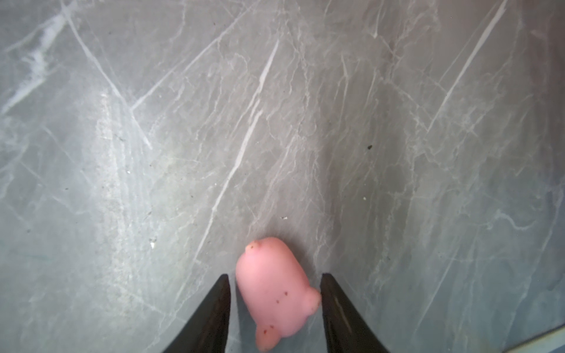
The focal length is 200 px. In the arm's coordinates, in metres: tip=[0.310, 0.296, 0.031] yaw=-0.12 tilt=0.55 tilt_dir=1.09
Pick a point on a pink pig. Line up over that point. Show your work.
Pink pig: at (281, 299)
Where the gripper would land: (273, 283)
Gap right in the picture ≈ 0.002 m
Gap up in the picture ≈ -0.004 m
Picture right, in the arm's axes = (cos(yaw), sin(yaw)) = (cos(-0.12), sin(-0.12)) = (0.993, -0.120)
Picture up, in the arm's axes = (-sin(yaw), cos(yaw)) = (0.120, 0.993)
Move = gap right · picture right + gap up · picture up = 0.002 · (0.993, -0.120) + (-0.004) · (0.120, 0.993) = (0.002, -0.004) m
New position = tip + move = (0.310, 0.296) + (0.002, -0.004) = (0.312, 0.292) m
Length of the move = √(0.002² + (-0.004)²) = 0.004 m
Lined up to begin with (within 0.02 m)? 0.004 < 0.02, so yes
